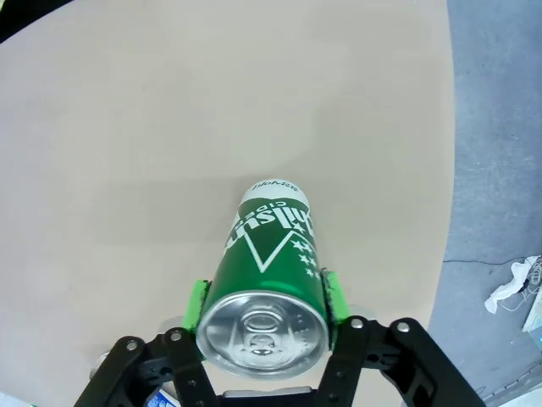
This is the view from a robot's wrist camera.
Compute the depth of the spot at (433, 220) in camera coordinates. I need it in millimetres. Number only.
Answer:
245
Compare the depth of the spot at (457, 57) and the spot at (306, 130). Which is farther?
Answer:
spot at (457, 57)
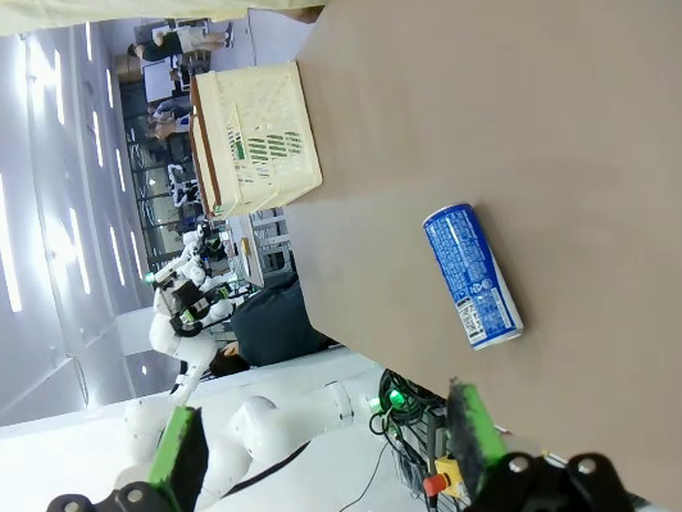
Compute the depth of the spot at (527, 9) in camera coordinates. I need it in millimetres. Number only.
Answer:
310
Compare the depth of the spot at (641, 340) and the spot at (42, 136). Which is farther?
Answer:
spot at (42, 136)
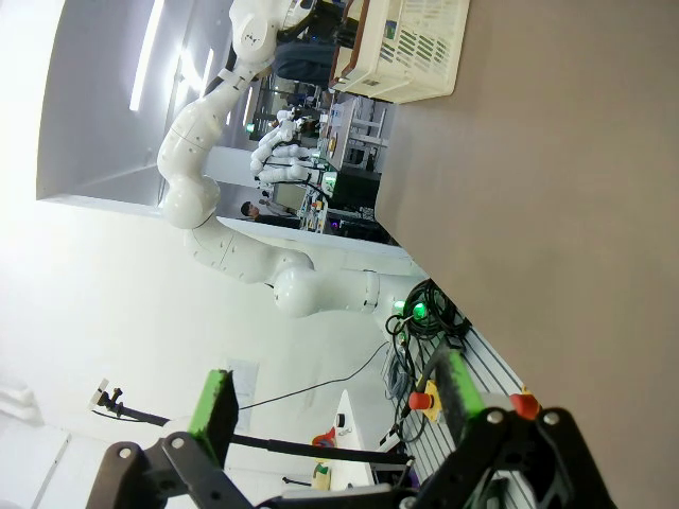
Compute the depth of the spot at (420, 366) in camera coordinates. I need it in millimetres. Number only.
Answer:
913
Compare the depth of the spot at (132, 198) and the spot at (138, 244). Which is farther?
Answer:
spot at (132, 198)
